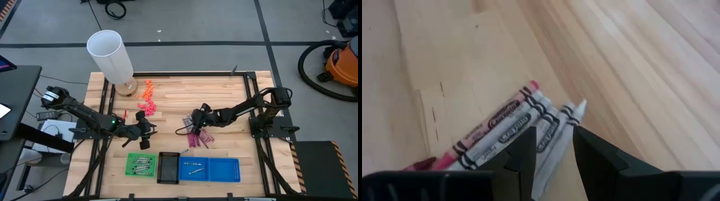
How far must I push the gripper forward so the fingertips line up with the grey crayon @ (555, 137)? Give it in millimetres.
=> approx. 17 millimetres
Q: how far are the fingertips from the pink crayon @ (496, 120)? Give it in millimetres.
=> approx. 48 millimetres
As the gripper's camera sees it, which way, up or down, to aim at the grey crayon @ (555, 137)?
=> down
